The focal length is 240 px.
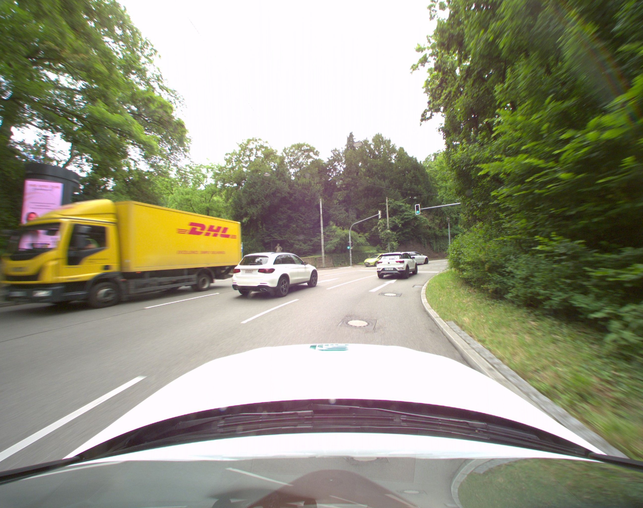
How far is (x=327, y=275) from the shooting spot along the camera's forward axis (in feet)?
57.5

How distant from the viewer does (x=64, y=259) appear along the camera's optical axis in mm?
6454

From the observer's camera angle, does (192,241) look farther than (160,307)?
Yes

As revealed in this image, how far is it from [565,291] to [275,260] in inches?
296

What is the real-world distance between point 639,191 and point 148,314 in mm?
9129

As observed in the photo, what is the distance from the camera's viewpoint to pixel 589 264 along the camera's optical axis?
133 inches

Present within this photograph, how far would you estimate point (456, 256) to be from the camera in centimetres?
813

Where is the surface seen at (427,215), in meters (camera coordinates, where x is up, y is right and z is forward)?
(5.62, 15.37, 36.63)

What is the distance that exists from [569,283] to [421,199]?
38058mm

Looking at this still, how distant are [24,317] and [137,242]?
310 cm

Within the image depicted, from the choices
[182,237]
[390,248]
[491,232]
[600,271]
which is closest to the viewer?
[600,271]

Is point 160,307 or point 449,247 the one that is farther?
point 449,247

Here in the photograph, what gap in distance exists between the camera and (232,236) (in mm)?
12034

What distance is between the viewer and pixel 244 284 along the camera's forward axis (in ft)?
25.9

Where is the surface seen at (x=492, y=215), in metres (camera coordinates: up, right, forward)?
(1.15, 5.18, 7.50)

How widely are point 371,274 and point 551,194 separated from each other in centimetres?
1418

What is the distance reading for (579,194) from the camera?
3.47m

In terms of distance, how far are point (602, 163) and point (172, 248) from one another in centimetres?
1094

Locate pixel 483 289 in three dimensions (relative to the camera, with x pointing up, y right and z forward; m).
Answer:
(-1.06, 4.53, 6.94)

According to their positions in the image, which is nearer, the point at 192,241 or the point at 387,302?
the point at 387,302

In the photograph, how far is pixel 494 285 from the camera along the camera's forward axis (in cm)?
538

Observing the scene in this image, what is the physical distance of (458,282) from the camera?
8.69 metres

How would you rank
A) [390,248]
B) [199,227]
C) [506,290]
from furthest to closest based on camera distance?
1. [390,248]
2. [199,227]
3. [506,290]
